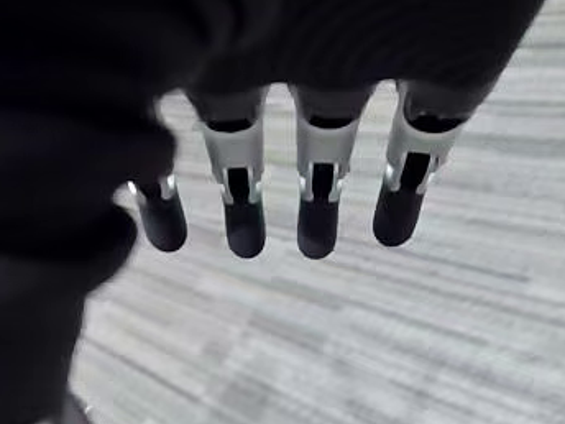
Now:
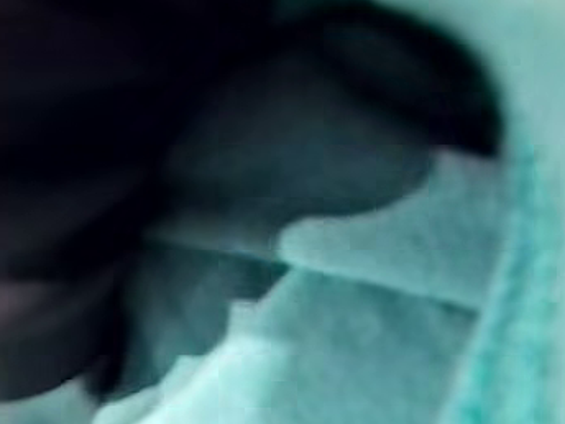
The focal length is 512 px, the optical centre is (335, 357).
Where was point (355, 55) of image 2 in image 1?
out of view
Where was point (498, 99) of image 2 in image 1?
out of view
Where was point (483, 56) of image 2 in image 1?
out of view
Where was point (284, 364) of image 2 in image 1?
out of view
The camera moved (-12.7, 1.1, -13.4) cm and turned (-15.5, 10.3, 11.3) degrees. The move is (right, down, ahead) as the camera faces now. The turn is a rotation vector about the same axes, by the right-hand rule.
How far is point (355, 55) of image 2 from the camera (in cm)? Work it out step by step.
Match in image 1: out of view, so can't triangulate
Estimated depth ≈ 6.4 cm
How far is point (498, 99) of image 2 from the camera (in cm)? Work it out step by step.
Match in image 1: out of view, so can't triangulate
Estimated depth ≈ 6.0 cm
